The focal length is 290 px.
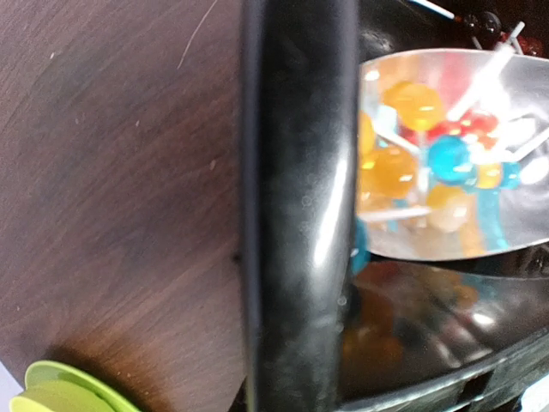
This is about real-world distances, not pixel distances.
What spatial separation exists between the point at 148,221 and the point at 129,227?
0.53 inches

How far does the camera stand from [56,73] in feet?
0.427

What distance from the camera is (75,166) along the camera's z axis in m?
0.143

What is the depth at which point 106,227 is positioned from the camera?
15.0 centimetres

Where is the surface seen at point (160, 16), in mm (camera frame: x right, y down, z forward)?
(-68, -112, 127)

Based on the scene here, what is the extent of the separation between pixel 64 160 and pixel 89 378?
15.3cm

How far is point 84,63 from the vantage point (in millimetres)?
130

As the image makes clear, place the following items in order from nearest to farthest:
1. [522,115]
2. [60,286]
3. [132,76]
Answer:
[522,115] < [132,76] < [60,286]

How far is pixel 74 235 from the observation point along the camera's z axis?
0.151 metres

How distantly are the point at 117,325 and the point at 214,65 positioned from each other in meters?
0.173

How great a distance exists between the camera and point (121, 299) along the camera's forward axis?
0.160 m

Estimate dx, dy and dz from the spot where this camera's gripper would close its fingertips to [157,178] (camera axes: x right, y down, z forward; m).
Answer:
(-0.068, -0.072, 0.052)

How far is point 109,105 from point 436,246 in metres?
0.184

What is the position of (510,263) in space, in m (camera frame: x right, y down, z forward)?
(0.116, 0.025, 0.113)

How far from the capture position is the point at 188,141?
142 mm

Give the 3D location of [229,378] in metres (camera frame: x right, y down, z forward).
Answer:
(-0.036, 0.111, 0.172)

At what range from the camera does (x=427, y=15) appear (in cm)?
11.1

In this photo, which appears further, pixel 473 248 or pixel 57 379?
pixel 57 379

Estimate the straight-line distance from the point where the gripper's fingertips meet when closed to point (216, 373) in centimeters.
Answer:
10.5

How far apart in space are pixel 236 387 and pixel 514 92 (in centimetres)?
23.9

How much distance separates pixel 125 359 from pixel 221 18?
228 mm

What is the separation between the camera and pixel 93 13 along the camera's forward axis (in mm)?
123

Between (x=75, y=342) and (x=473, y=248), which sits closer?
(x=473, y=248)

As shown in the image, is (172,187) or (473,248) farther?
(172,187)

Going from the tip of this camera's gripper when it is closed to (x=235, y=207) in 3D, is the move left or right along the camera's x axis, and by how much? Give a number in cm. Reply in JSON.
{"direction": "left", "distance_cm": 2.5}

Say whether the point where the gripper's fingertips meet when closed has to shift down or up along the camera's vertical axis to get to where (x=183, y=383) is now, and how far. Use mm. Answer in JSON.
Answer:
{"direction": "down", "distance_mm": 67}

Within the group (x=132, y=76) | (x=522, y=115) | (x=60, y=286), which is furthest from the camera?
(x=60, y=286)
